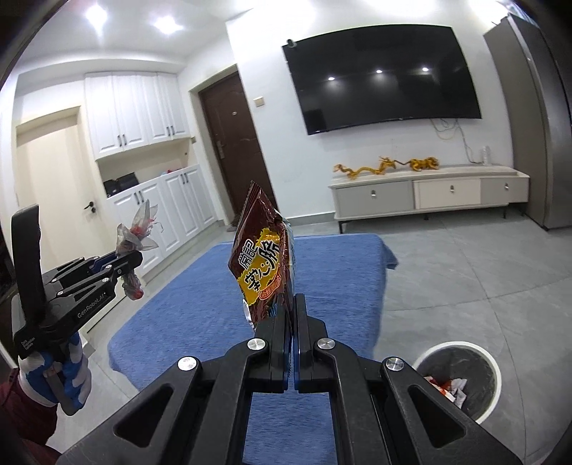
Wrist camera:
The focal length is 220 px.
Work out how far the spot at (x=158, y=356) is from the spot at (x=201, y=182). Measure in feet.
8.9 feet.
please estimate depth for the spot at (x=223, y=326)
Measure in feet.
1.3 feet.
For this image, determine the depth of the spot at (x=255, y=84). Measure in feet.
5.3 feet.
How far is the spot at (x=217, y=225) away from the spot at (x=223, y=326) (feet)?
8.9 feet.
